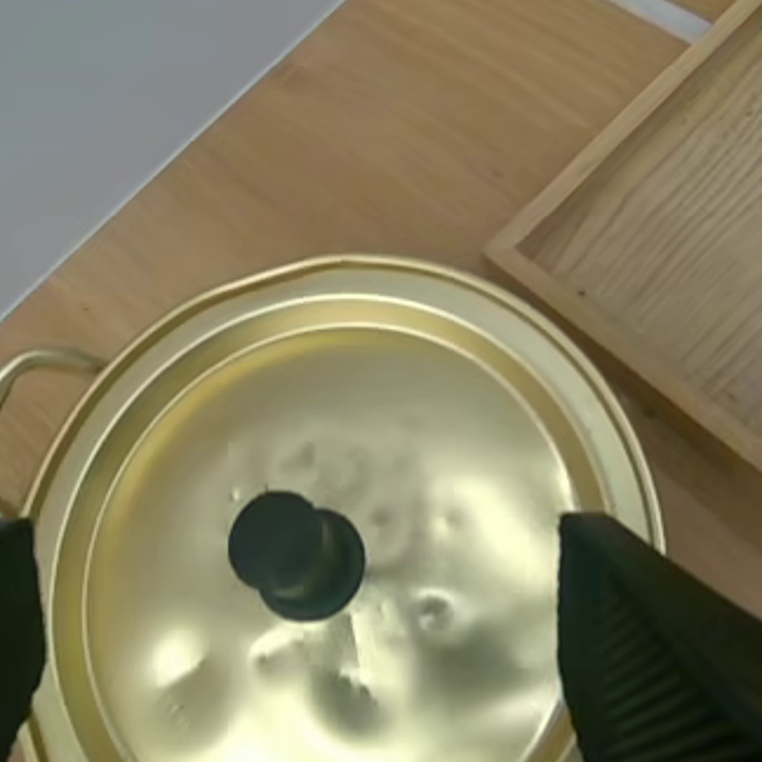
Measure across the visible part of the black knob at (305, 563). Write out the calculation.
Real size ≈ 3.5 cm
Edges: (231, 526), (359, 590)
Size in pixels = sqrt((359 - 231)^2 + (590 - 526)^2) = 143 px
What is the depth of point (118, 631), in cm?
23.5
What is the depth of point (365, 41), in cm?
38.9
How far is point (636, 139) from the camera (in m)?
0.317
